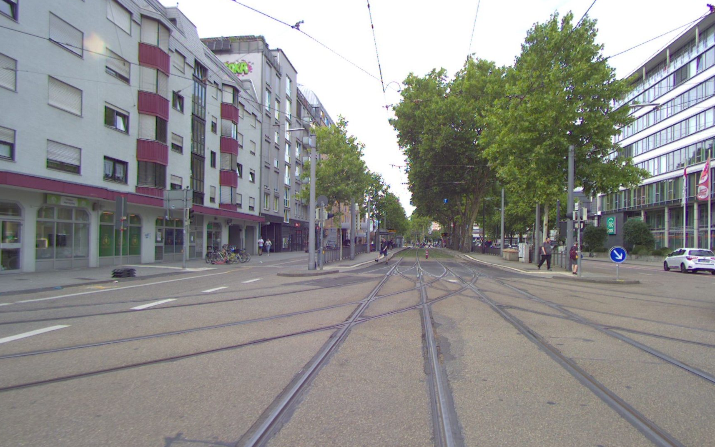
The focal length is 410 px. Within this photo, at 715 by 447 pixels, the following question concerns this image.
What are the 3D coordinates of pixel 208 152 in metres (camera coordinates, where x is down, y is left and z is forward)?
(-5.50, 12.10, 33.08)

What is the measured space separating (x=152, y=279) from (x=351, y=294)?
25.1 ft

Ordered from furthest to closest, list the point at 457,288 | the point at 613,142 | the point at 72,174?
the point at 613,142 → the point at 72,174 → the point at 457,288

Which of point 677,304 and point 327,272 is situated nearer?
point 677,304

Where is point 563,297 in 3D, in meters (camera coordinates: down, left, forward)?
(1.89, -5.42, 10.95)

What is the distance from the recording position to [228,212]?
34.0 m

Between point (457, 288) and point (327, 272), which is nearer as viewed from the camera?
point (457, 288)

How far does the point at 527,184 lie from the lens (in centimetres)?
2704

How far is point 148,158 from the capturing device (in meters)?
25.4

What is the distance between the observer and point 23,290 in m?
10.5

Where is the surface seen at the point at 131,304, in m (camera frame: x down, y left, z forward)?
(1.65, 4.81, 8.56)

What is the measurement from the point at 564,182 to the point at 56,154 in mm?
27058

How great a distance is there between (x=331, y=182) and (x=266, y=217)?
21.1m

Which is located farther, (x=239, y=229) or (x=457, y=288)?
(x=239, y=229)

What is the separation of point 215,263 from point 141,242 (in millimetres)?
4811

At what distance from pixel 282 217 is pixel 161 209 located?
26.5m

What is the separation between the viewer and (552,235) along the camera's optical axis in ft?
234

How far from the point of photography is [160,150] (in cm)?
2532

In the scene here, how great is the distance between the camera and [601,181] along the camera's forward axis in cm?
2462

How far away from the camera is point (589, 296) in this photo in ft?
37.1

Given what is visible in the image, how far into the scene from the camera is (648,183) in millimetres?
57695

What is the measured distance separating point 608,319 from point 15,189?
21.1m

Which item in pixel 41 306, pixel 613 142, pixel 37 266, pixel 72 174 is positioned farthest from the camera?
pixel 613 142
